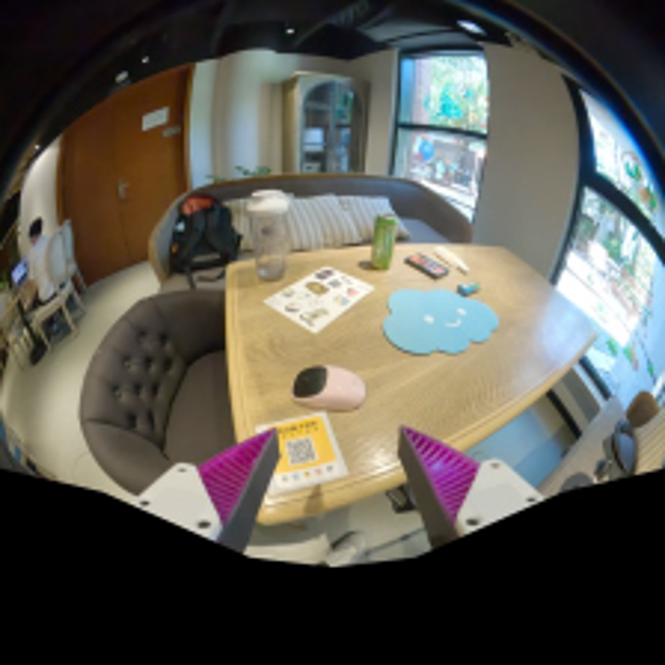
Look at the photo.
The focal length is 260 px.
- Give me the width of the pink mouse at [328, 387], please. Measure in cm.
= 6.3
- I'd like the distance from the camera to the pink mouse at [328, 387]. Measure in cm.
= 34.4
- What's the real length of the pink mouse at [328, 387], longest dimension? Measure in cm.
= 9.7
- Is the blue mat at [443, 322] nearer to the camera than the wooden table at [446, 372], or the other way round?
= wooden table
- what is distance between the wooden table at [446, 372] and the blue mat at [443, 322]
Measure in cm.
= 14.2
